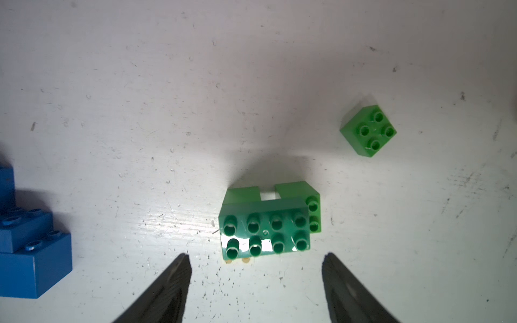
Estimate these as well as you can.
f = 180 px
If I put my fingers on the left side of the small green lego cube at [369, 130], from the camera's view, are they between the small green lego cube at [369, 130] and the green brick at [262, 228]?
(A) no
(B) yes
B
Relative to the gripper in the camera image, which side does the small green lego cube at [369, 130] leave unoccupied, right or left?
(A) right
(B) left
B
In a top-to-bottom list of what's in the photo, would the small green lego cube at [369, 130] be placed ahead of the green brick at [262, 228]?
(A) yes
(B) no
A
